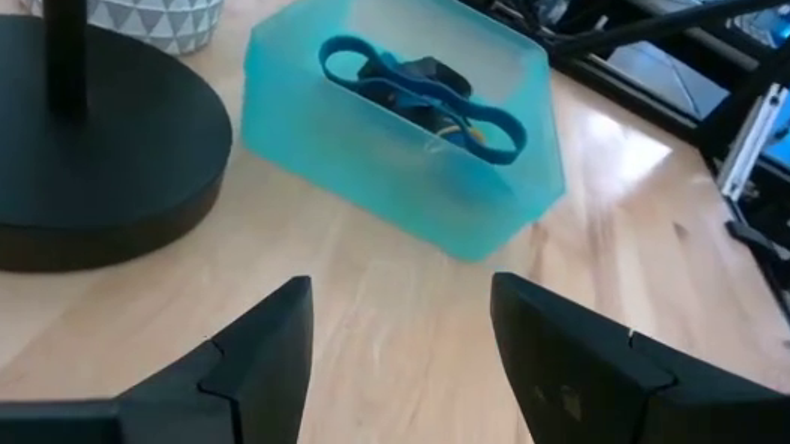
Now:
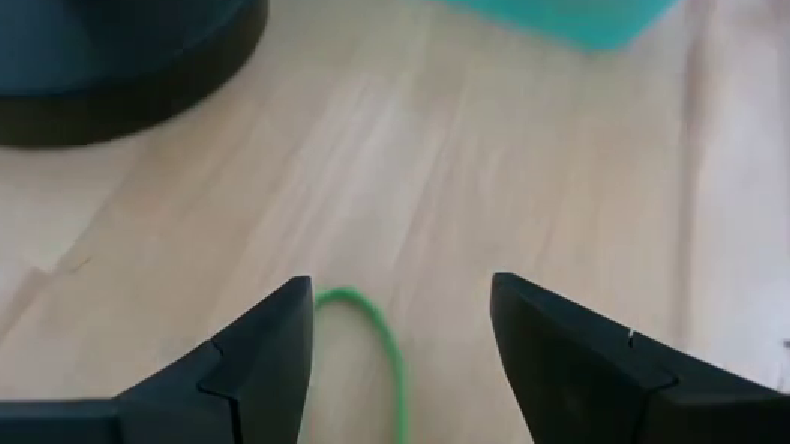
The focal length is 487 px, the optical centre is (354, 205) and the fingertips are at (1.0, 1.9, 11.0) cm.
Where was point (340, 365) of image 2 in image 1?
out of view
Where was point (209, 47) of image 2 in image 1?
[176, 210]
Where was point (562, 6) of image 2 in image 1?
[441, 222]
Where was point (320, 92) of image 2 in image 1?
[253, 257]
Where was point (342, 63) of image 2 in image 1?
[274, 236]
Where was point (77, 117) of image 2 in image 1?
[48, 249]
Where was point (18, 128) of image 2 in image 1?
out of view
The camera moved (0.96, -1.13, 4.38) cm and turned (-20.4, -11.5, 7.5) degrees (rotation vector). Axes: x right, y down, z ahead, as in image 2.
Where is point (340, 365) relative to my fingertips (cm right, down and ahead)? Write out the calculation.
In image 1: out of view, so can't triangulate
Estimated depth ~ 14.3 cm
Right of the camera = (x - centre x) * depth / focal length = (340 - 354) * 14.3 / 487 = -0.4 cm
Down from the camera = (y - centre y) * depth / focal length = (365 - 205) * 14.3 / 487 = 4.7 cm
Offset = (right, down, depth) - fingertips = (-0.4, 4.7, 14.3) - (1.0, 1.9, 11.0) = (-1.4, 2.8, 3.3) cm
Between the fingers? no
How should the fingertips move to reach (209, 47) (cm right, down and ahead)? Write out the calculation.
In image 1: (176, 210)
Lens distortion: small
Without the rotation = (176, 210) rotated by (20.4, 11.5, -7.5) degrees = (266, 52)
Disparity in x = 266 - 209 = 57 px
Pixels from centre = 266 - 354 = -88 px
Depth = (focal length * move right - pixels from centre * move ahead) / disparity = (487 * 0.96 - (-88) * 4.38) / 57 = (467.52 - (-385.44)) / 57 = 852.96 / 57 = 15.0 cm
Right of the camera = (x - centre x) * depth / focal length = (209 - 354) * 15.0 / 487 = -4.5 cm
Down from the camera = (y - centre y) * depth / focal length = (47 - 205) * 15.0 / 487 = -4.9 cm
Offset = (right, down, depth) - fingertips = (-4.5, -4.9, 15.0) - (1.0, 1.9, 11.0) = (-5.5, -6.8, 4.0) cm
Between the fingers? no
